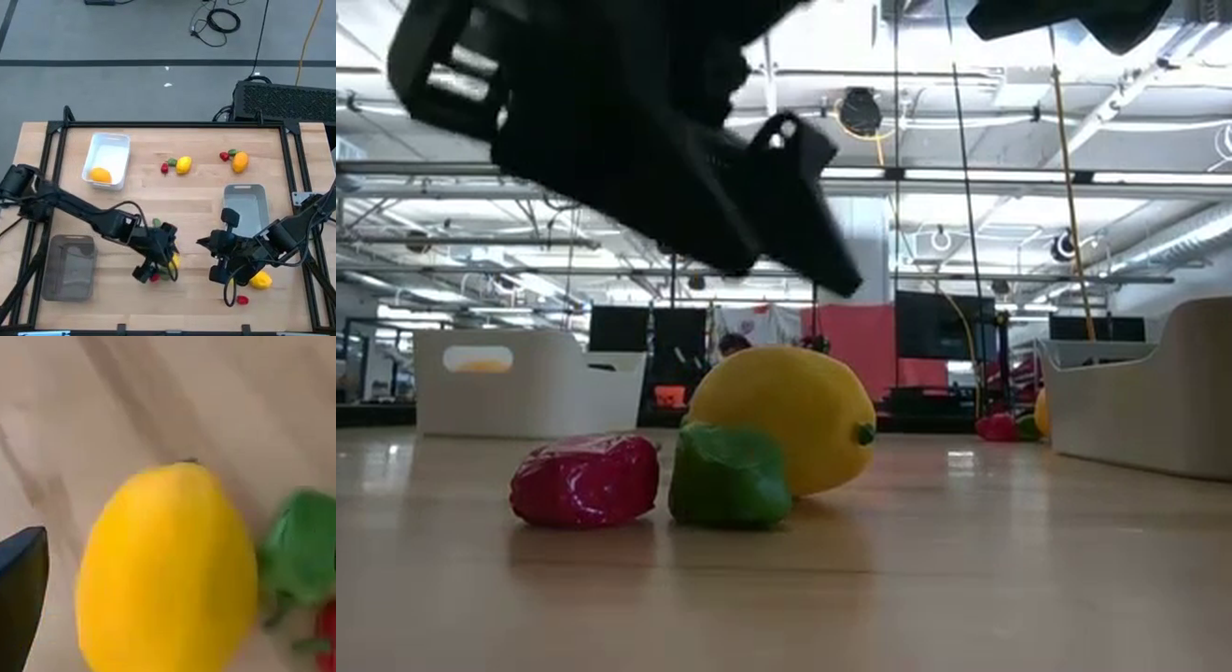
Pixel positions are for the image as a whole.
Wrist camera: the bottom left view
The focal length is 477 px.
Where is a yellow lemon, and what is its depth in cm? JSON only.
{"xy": [166, 586], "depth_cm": 11.7}
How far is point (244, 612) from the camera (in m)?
0.125
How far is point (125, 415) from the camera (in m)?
0.183
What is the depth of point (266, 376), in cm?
18.3
